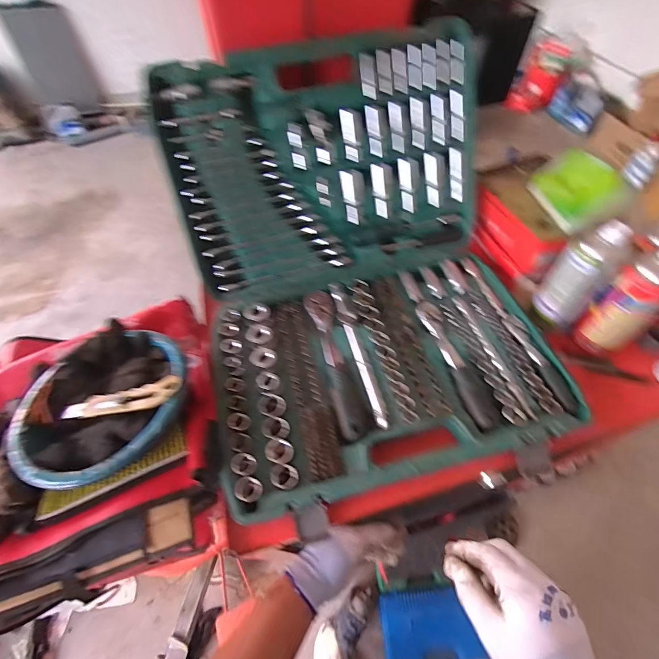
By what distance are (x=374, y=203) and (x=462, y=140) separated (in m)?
0.167

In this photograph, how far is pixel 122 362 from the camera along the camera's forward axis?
0.489m

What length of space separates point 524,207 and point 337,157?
1.041 feet

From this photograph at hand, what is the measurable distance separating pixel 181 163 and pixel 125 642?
1533 mm

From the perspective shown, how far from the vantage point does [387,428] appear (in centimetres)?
44.1

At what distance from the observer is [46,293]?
2.218 m

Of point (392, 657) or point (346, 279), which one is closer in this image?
point (346, 279)

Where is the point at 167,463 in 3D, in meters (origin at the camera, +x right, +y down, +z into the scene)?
(-0.206, 0.170, 0.439)

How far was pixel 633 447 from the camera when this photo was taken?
1.356 meters

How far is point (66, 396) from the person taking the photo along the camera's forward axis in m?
0.451

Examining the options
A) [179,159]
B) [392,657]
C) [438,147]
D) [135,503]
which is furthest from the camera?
[392,657]

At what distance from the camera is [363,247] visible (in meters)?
0.592

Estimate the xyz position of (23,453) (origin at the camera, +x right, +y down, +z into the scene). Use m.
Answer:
(-0.352, 0.142, 0.397)

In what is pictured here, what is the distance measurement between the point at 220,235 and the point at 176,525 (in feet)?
1.332

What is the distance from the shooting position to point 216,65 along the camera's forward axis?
450 mm

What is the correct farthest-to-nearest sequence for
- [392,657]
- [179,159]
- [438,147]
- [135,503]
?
[392,657] → [438,147] → [179,159] → [135,503]

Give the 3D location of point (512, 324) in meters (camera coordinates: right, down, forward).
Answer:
(0.273, -0.008, 0.516)

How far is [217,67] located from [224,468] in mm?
511

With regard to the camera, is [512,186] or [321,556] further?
[512,186]

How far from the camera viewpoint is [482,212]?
23.79 inches

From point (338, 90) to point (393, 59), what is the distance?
90 millimetres

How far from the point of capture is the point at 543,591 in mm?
288

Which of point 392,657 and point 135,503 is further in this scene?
point 392,657
